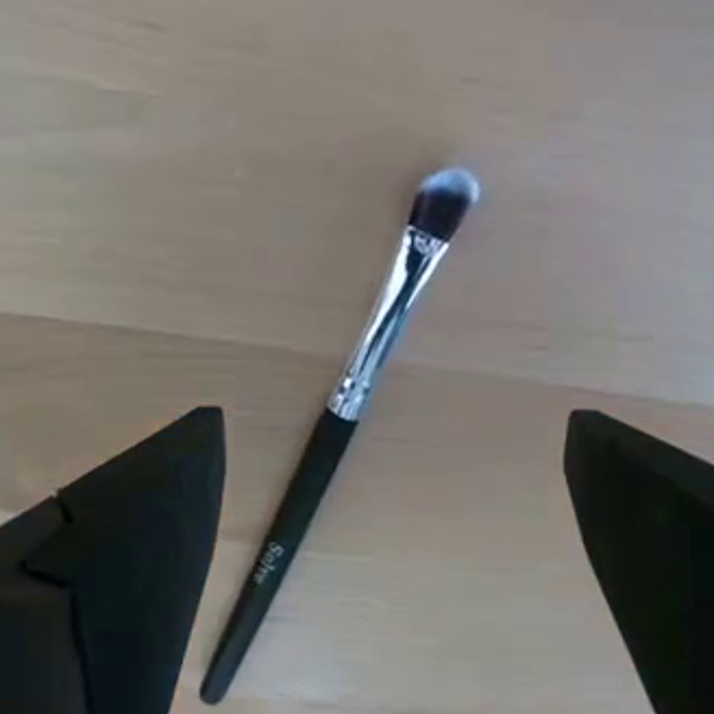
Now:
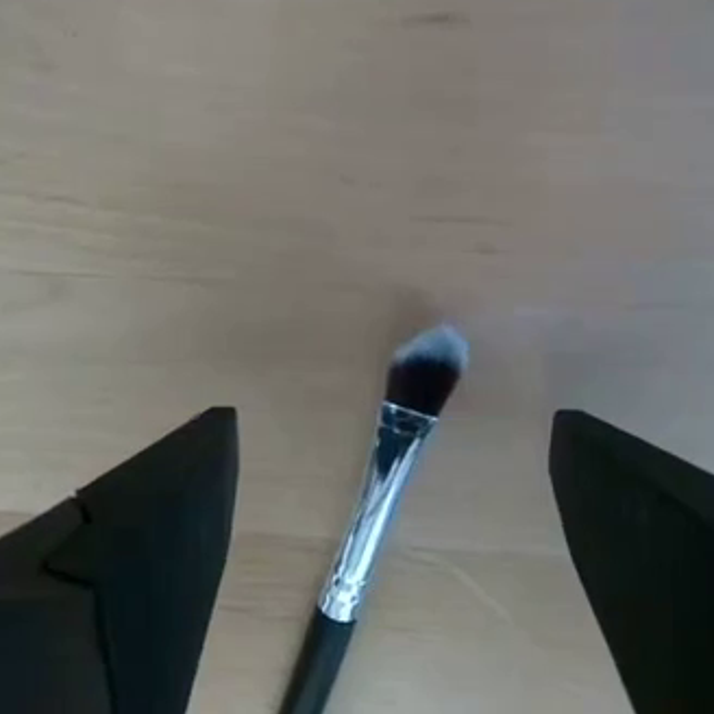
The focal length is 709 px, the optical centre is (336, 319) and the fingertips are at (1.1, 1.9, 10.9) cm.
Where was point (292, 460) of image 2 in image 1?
[310, 281]
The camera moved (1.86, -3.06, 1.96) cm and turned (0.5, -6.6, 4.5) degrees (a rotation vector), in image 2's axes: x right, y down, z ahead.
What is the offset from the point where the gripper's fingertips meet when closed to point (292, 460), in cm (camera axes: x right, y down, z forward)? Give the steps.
Same point in image 1: (310, 281)
Lens distortion: small
Corrected for the turn = (310, 281) rotated by (-0.5, 6.6, -4.5) degrees = (389, 286)
Shift in y = 286 - 460 = -174 px
Pixels from centre = 286 - 319 = -33 px
Depth = (focal length * move down - pixels from centre * move ahead) / shift = (709 * (-3.06) - (-33) * 1.96) / (-174) = (-2169.54 - (-64.68)) / (-174) = -2104.86 / (-174) = 12.1 cm
Right of the camera = (x - centre x) * depth / focal length = (292 - 336) * 12.1 / 709 = -0.8 cm
Down from the camera = (y - centre y) * depth / focal length = (460 - 319) * 12.1 / 709 = 2.4 cm
Offset = (right, down, depth) - fingertips = (-0.8, 2.4, 12.1) - (1.1, 1.9, 10.9) = (-1.9, 0.5, 1.2) cm
Between the fingers? maybe
